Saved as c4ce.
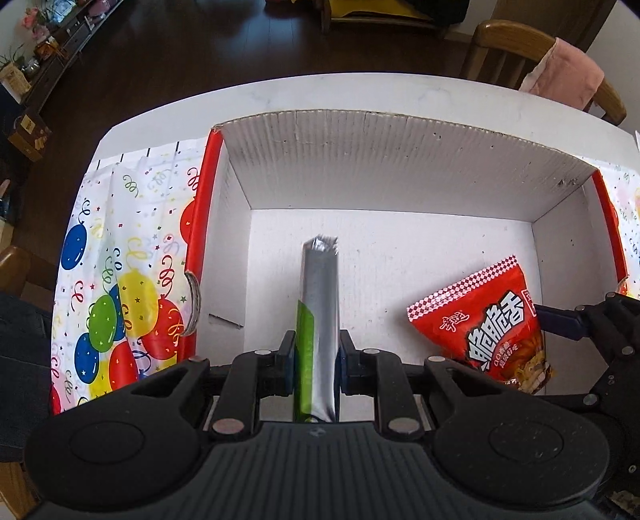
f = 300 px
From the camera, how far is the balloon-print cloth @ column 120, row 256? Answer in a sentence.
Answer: The range from the camera to the balloon-print cloth @ column 120, row 256 is 0.223 m.
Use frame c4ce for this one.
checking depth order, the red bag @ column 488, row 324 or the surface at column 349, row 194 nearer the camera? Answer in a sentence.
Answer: Of the red bag @ column 488, row 324 and the surface at column 349, row 194, nearest the camera position is the red bag @ column 488, row 324.
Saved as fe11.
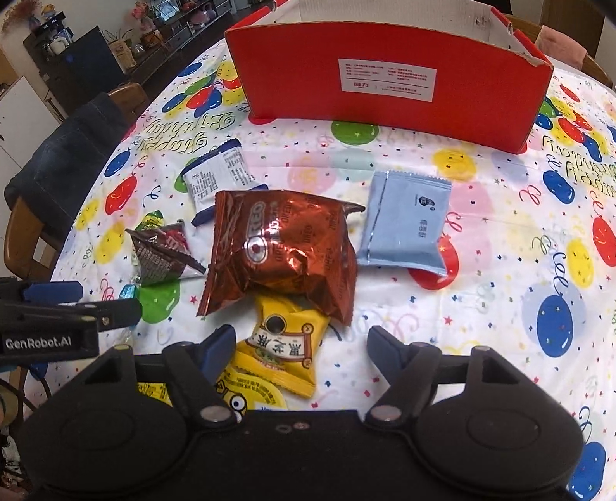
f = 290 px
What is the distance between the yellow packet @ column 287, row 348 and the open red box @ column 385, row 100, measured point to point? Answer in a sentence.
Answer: The Euclidean distance from the yellow packet @ column 287, row 348 to the open red box @ column 385, row 100 measures 0.216 m.
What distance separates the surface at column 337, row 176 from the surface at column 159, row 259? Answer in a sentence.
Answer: The surface at column 159, row 259 lies at a distance from the surface at column 337, row 176 of about 0.151 m.
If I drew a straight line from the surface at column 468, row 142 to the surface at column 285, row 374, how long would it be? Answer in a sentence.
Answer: Measured point to point, the surface at column 468, row 142 and the surface at column 285, row 374 are 0.253 m apart.
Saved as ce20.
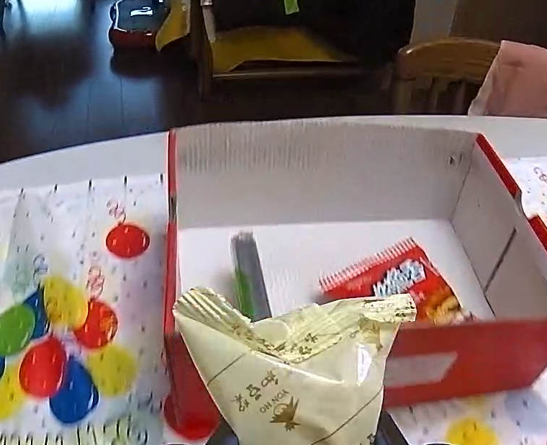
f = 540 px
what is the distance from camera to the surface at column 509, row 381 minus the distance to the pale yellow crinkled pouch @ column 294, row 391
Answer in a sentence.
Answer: How much farther the surface at column 509, row 381 is than the pale yellow crinkled pouch @ column 294, row 391 from the camera: 0.243 m.
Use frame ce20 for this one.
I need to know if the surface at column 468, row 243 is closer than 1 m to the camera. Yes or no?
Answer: yes
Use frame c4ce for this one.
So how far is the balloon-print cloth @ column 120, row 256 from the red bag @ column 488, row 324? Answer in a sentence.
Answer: The distance separating the balloon-print cloth @ column 120, row 256 and the red bag @ column 488, row 324 is roughly 0.295 m.
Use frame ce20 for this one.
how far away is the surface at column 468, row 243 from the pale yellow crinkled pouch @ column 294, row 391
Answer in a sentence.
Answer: Going straight from the pale yellow crinkled pouch @ column 294, row 391 to the surface at column 468, row 243 covers 0.411 m.
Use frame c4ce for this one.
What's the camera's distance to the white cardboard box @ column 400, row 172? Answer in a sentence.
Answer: The white cardboard box @ column 400, row 172 is at a depth of 0.196 m.
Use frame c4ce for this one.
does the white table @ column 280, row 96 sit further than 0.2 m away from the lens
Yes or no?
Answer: yes
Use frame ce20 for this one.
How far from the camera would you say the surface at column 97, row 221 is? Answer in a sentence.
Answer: The photo places the surface at column 97, row 221 at a depth of 0.502 m.
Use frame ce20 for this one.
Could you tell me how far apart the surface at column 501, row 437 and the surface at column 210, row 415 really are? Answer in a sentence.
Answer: The direct distance between the surface at column 501, row 437 and the surface at column 210, row 415 works out to 0.214 m.
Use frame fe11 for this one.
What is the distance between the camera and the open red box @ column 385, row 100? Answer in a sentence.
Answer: From the lens, the open red box @ column 385, row 100 is about 0.225 m away.
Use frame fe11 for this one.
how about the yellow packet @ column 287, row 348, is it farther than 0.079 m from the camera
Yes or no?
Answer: yes
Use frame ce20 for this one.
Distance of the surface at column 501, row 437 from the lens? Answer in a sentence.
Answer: From the lens, the surface at column 501, row 437 is about 0.350 m away.
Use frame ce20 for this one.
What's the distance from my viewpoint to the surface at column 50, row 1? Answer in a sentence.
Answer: The camera sees the surface at column 50, row 1 at a depth of 3.210 m.
